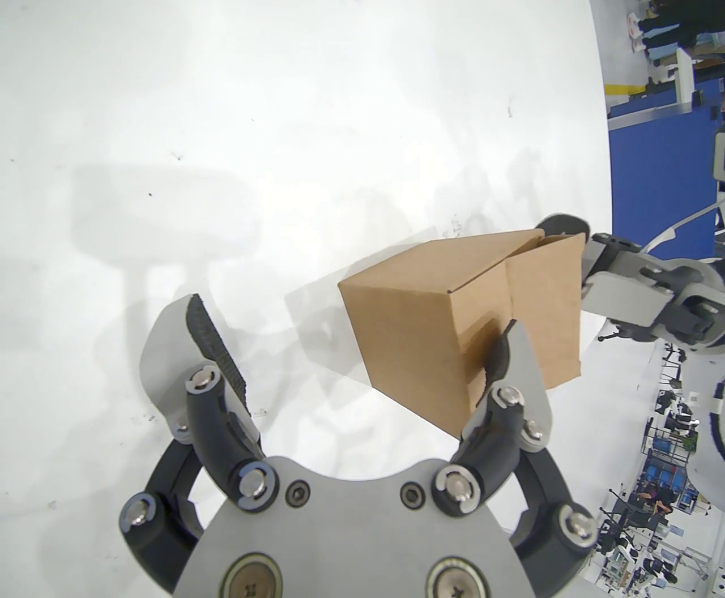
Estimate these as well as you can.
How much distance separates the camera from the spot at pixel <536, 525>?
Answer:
~6.2 cm
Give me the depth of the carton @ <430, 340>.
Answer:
~11.6 cm
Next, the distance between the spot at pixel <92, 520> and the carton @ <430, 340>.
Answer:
~17.2 cm
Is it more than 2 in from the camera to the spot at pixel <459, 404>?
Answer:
Yes
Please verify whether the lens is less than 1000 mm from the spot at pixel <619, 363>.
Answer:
No
